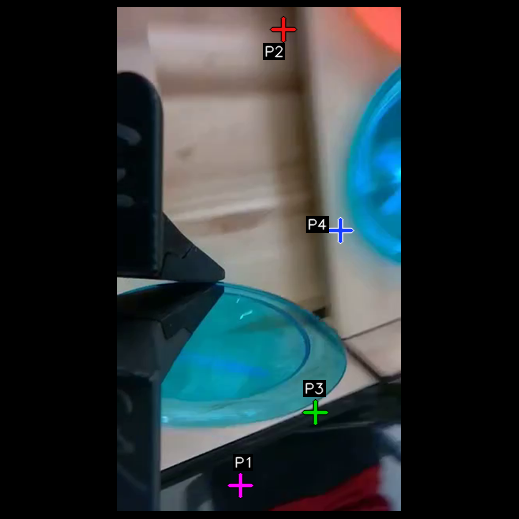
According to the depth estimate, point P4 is 21.8 cm from the camera.
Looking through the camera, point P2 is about 19.4 cm away.
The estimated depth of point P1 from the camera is 28.5 cm.
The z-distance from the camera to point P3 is 29.1 cm.
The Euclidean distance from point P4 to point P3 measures 21.2 cm.
